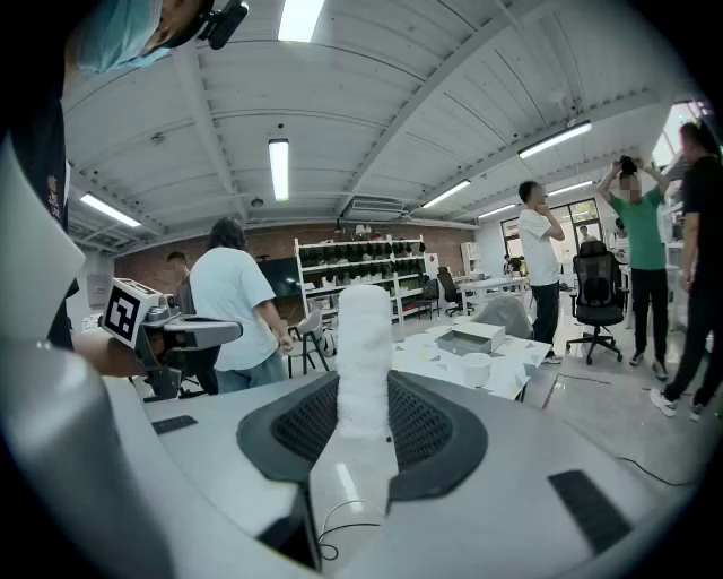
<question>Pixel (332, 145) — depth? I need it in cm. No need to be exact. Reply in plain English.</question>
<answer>The camera sees pixel (332, 145) at a depth of 190 cm.</answer>
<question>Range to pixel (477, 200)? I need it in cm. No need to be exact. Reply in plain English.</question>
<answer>Pixel (477, 200) sits 418 cm from the camera.</answer>
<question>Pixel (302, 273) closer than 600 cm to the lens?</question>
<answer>Yes</answer>
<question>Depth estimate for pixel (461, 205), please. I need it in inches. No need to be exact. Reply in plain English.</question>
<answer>Along the camera's viewing axis, pixel (461, 205) is 177 in out.</answer>
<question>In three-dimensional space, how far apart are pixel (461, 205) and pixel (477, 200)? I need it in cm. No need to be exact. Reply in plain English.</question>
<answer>Pixel (477, 200) lies at a distance from pixel (461, 205) of about 49 cm.</answer>
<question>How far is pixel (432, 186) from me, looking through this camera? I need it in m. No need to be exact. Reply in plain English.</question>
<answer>From the lens, pixel (432, 186) is about 3.35 m away.</answer>
